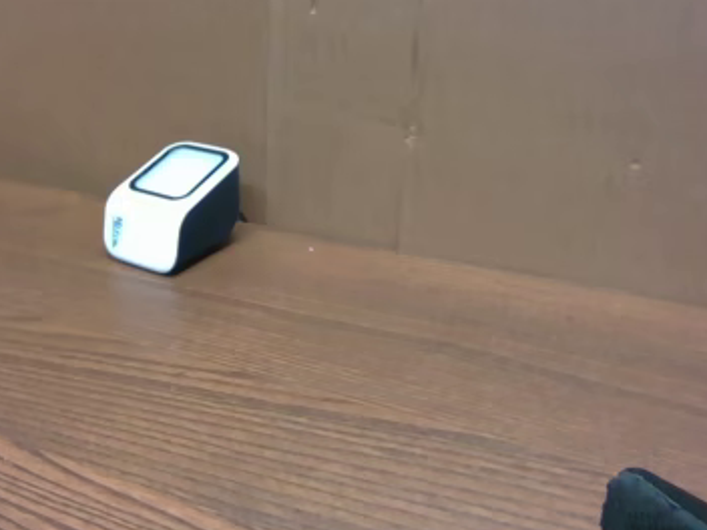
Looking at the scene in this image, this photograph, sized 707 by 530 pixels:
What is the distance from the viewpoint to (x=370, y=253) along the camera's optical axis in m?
0.64

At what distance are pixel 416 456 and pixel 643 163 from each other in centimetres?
33.2

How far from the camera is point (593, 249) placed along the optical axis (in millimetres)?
599

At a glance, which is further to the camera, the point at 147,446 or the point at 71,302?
the point at 71,302

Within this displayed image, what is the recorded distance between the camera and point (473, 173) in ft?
1.99

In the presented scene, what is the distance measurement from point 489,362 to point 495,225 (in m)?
0.18

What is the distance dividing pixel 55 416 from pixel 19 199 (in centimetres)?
42.9

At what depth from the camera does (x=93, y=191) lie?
777 millimetres

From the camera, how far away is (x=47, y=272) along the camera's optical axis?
563mm

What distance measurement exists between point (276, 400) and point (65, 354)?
160mm

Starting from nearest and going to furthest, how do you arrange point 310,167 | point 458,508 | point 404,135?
point 458,508 → point 404,135 → point 310,167

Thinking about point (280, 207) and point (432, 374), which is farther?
point (280, 207)

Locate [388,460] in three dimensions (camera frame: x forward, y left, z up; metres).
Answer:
(0.377, -0.019, -0.112)

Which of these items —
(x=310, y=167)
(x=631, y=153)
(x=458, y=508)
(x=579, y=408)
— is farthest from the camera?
(x=310, y=167)

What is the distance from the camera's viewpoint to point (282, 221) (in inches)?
27.25

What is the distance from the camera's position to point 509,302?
566 millimetres

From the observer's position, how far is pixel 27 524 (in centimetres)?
31.2

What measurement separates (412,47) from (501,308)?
0.24 meters

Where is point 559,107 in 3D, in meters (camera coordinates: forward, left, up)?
(0.563, -0.172, 0.133)

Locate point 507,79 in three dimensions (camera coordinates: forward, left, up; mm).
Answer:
(568, -130, 159)

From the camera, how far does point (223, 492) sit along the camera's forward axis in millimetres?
344

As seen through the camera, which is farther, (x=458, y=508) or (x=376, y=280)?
(x=376, y=280)

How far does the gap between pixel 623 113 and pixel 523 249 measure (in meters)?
0.14
